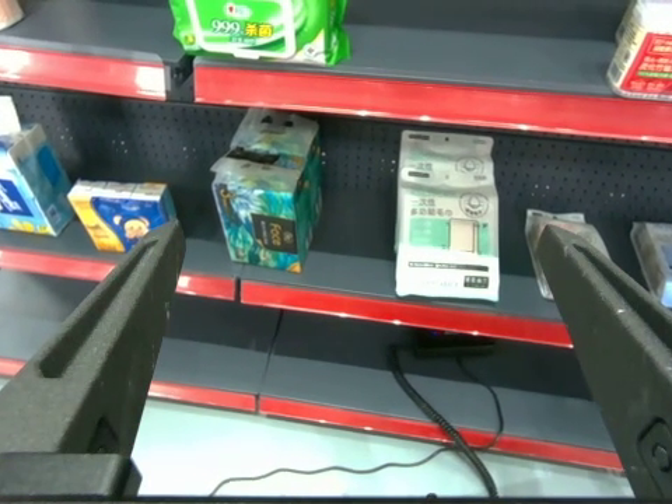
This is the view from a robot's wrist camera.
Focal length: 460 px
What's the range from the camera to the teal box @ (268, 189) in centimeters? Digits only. 68.5
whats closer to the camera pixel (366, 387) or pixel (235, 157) pixel (235, 157)
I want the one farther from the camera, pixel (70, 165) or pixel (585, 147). pixel (70, 165)
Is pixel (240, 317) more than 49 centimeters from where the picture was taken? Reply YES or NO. YES
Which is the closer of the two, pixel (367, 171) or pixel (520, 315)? pixel (520, 315)
